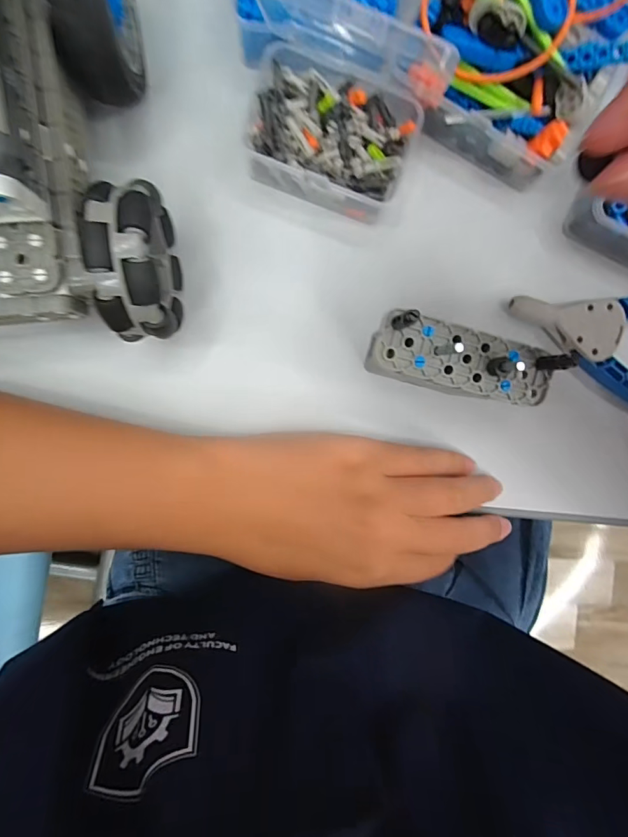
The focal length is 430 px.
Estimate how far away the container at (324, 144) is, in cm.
20.6
